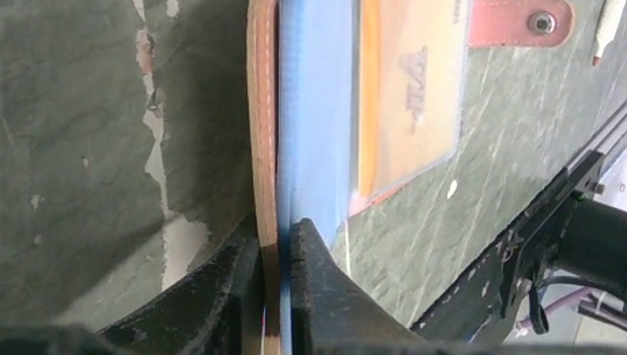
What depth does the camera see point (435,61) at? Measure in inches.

~8.9 inches

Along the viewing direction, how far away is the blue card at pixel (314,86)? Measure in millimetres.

~157 millimetres

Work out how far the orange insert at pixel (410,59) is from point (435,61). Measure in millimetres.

~17 millimetres

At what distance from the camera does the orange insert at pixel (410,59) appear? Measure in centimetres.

~21.5 centimetres

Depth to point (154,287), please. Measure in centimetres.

~15.9 centimetres

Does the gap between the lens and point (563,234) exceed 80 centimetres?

no

